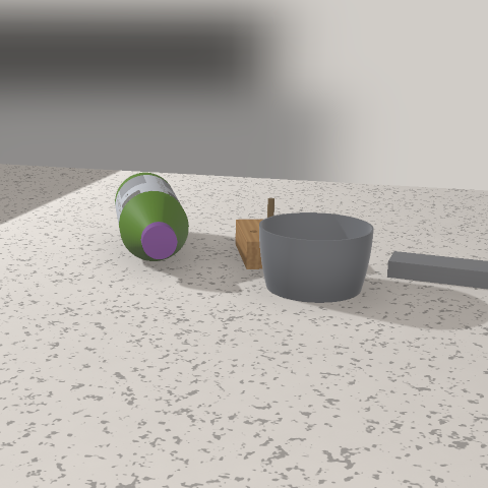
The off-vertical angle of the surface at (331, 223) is 2°.
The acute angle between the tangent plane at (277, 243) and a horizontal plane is 88°.
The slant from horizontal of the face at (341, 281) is 80°.
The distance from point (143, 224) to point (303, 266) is 156 millimetres.
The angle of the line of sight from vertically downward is 74°.
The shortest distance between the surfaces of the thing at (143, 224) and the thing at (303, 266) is 72 millimetres.
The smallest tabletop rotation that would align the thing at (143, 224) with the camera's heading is 12°.
